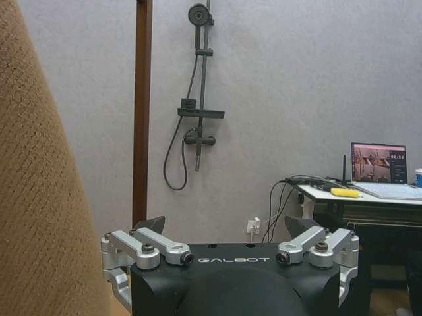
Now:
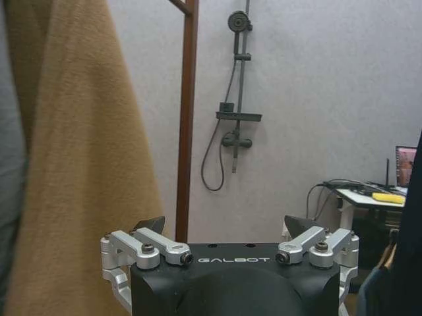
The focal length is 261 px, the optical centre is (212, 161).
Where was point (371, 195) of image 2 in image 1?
[330, 190]
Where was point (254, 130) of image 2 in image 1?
[217, 127]
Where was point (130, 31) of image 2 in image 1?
[84, 20]
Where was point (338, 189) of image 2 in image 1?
[299, 185]
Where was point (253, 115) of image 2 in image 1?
[216, 112]
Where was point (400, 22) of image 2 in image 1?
[353, 24]
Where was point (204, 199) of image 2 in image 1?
[167, 198]
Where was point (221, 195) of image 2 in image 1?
[185, 195]
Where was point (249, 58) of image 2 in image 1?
[211, 54]
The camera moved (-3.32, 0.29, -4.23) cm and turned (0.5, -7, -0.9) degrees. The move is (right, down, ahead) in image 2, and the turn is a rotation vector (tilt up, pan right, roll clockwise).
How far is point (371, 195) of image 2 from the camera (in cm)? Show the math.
Same point in image 1: (330, 190)
Lens distortion: small
With the camera's turn undone = (330, 190) rotated by (-0.5, 7, 0.9) degrees = (370, 197)
Parallax in y = 197 − 195 = 2 px, too small to triangulate
Estimated depth ≈ 127.8 cm
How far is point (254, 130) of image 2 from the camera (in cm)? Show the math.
Same point in image 1: (217, 127)
Lens distortion: small
With the camera's turn undone = (217, 127) rotated by (-0.5, 7, 0.9) degrees = (250, 129)
Parallax in x = 250 − 254 = -4 px, too small to triangulate
Estimated depth ≈ 169.7 cm
